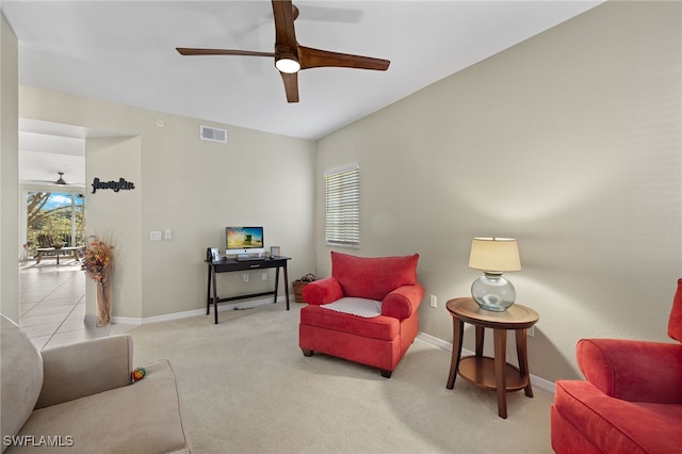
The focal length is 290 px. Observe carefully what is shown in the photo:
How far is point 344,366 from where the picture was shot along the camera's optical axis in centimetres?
259

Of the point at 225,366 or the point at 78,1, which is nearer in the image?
the point at 78,1

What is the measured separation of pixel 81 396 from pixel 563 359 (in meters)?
2.88

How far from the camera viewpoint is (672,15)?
167 centimetres

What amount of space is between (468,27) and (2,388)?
3123mm

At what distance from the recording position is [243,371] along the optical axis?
2.47 metres

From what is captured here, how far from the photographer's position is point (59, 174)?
25.4 ft

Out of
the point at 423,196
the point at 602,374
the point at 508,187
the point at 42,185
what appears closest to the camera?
the point at 602,374

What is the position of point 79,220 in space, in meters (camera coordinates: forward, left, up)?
(9.68, 8.73, 0.23)

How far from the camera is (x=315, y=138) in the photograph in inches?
195

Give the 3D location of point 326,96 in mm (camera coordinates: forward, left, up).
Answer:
(3301, 164, 1485)

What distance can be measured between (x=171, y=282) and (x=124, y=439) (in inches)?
128

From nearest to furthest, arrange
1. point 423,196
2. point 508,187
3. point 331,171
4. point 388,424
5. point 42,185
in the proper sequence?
point 388,424
point 508,187
point 423,196
point 331,171
point 42,185

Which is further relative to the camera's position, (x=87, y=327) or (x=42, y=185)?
(x=42, y=185)

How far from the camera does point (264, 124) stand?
4227mm

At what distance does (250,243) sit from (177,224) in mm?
993

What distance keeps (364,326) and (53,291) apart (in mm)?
6126

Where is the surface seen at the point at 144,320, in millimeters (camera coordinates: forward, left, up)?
(3674, 2489, -1181)

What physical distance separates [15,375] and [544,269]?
2942 mm

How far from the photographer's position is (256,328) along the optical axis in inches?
137

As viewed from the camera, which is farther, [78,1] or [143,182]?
[143,182]

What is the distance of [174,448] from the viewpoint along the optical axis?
1.00 m

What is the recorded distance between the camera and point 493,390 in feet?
6.61
